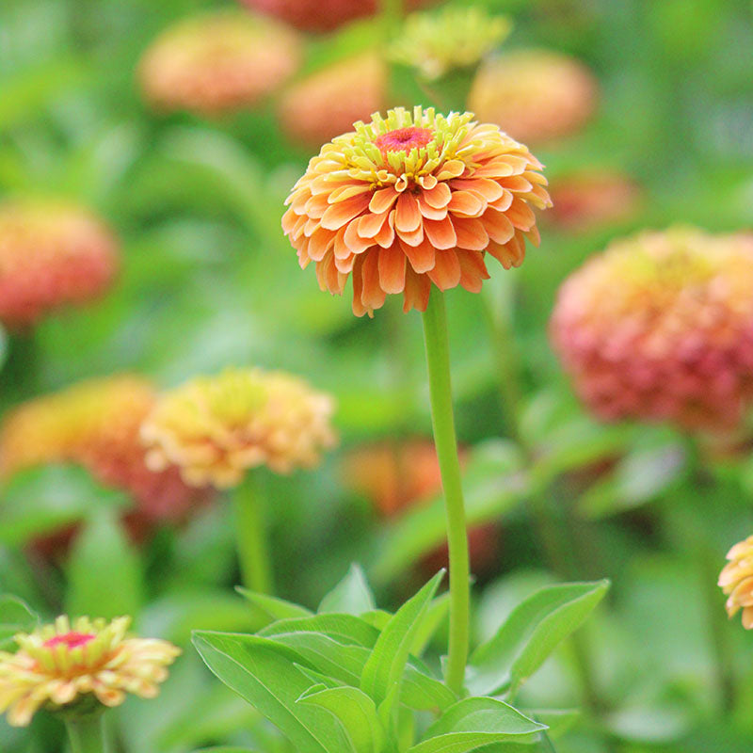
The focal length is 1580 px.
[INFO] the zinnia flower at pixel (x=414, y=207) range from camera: 0.379 m
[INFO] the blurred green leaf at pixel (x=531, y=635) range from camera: 0.403 m
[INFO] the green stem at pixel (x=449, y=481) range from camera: 0.393 m
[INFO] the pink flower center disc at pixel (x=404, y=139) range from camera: 0.394 m
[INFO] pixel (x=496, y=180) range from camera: 0.386 m
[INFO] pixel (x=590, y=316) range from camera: 0.601 m
